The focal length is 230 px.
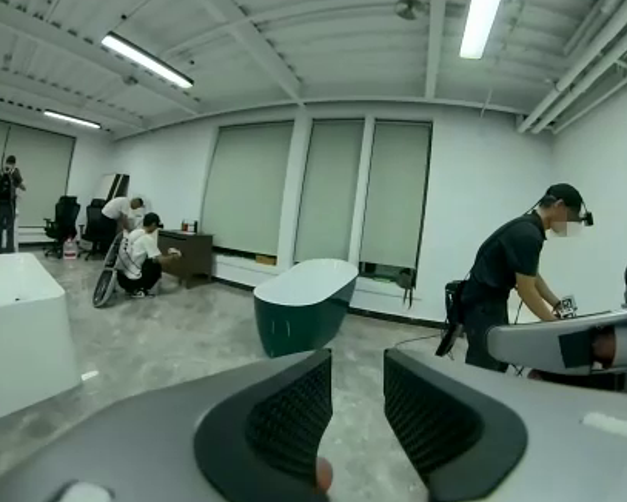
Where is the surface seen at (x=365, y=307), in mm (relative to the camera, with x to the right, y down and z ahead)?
(624, 694, 2730)

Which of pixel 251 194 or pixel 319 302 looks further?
pixel 251 194

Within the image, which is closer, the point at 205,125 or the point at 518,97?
the point at 518,97

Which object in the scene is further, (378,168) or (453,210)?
(378,168)

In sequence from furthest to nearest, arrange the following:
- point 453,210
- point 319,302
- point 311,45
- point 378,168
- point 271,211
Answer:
point 271,211
point 378,168
point 453,210
point 311,45
point 319,302

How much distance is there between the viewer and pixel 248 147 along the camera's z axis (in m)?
3.41

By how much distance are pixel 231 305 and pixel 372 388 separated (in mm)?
1931

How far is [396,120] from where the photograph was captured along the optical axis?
8.430ft

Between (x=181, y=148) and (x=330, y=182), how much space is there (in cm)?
294.3

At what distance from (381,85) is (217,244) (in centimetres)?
328.5

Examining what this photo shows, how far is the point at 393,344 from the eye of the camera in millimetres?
2044

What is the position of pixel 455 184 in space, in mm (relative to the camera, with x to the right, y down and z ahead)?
(1597, -775, 2251)

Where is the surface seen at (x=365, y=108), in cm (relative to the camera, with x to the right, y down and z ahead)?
(61.4, -184.0, 261.4)

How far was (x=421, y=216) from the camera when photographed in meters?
2.56

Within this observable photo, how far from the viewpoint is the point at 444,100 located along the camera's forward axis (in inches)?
80.45

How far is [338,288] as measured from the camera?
192.3cm

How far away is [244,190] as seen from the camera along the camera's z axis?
11.344 ft

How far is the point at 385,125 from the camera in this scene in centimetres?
264.1

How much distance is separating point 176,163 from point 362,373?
441.6cm

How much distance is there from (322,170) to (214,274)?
7.601 ft

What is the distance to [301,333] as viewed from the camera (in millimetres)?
1641

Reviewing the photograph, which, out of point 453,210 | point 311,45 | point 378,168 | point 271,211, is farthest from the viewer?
point 271,211

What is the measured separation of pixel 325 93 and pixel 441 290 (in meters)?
2.83
